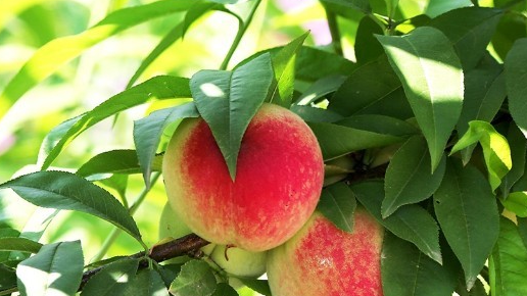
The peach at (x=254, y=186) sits 80.4 centimetres from the camera.
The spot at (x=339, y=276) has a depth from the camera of 84.5 centimetres.
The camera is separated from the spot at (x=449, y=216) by 79.5 centimetres.
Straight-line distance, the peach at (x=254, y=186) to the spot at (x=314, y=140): 4.0 centimetres.
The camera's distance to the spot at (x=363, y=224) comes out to 85.2 centimetres.
